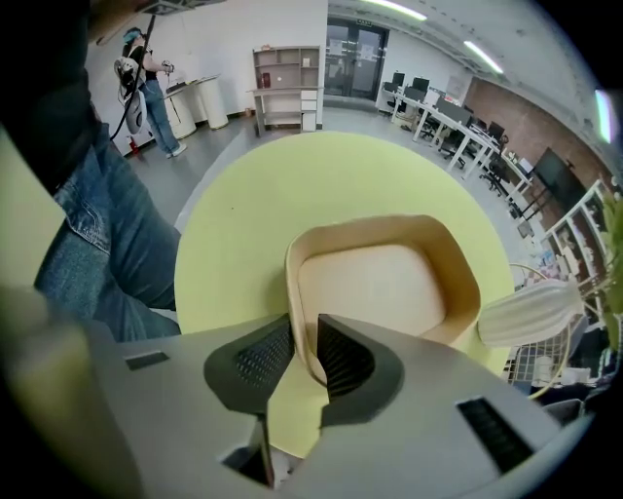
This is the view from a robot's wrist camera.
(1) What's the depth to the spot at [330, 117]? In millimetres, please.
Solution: 2673 millimetres
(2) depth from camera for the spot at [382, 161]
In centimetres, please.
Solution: 27.1 centimetres
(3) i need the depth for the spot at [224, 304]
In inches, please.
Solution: 5.1 inches
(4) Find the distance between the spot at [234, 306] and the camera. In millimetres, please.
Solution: 129 millimetres
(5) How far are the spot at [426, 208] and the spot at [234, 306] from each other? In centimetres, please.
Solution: 31.4 centimetres
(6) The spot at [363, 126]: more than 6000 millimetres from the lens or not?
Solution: No
